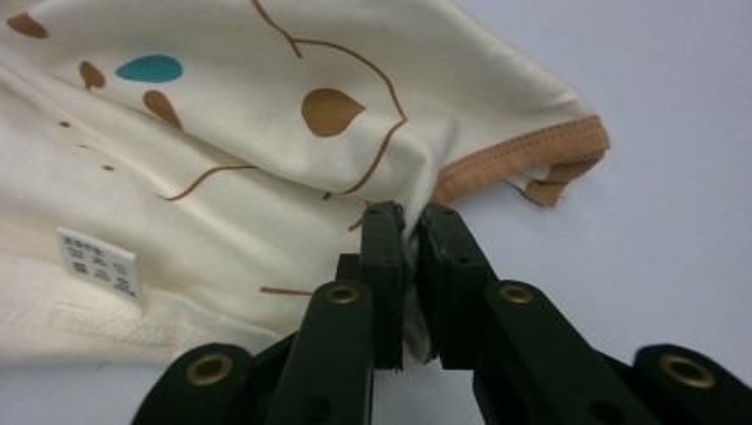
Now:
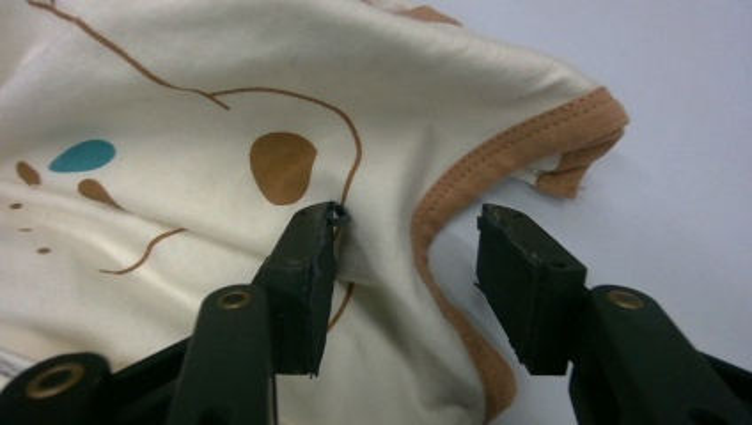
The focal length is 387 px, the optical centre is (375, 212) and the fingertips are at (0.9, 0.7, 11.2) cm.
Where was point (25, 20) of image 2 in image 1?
out of view
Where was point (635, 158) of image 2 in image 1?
[602, 182]
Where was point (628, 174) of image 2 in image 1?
[595, 194]
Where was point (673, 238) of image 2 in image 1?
[620, 250]
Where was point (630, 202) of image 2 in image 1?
[594, 217]
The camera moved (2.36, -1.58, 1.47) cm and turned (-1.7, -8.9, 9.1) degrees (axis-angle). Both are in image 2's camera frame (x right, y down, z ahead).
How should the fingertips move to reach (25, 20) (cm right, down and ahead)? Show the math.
Match in image 1: out of view, so can't triangulate
Depth ≈ 12.3 cm
Right of the camera = (x − centre x) × depth ÷ focal length = (25 − 375) × 12.3 ÷ 387 = -11.1 cm
Down from the camera = (y − centre y) × depth ÷ focal length = (20 − 212) × 12.3 ÷ 387 = -6.1 cm
From the fingertips = (right, down, depth) − fingertips = (-11.1, -6.1, 12.3) − (0.9, 0.7, 11.2) = (-12.0, -6.8, 1.1) cm
Between the fingers? no
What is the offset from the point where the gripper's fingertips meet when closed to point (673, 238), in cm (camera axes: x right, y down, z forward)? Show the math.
Match in image 1: (620, 250)
Lens distortion: small
Corrected for the turn = (620, 250) rotated by (1.7, 8.9, -9.1) degrees = (716, 193)
Shift in y = 193 − 238 = -45 px
Pixels from centre = 193 − 212 = -19 px
Depth = (focal length × move down − pixels from centre × move ahead) ÷ shift = (387 × (-1.58) − (-19) × 1.47) ÷ (-45) = (-611.46 − (-27.93)) ÷ (-45) = -583.53 ÷ (-45) = 13.0 cm
Right of the camera = (x − centre x) × depth ÷ focal length = (673 − 375) × 13.0 ÷ 387 = 10.0 cm
Down from the camera = (y − centre y) × depth ÷ focal length = (238 − 212) × 13.0 ÷ 387 = 0.9 cm
From the fingertips = (right, down, depth) − fingertips = (10.0, 0.9, 13.0) − (0.9, 0.7, 11.2) = (9.1, 0.2, 1.8) cm
Between the fingers? no
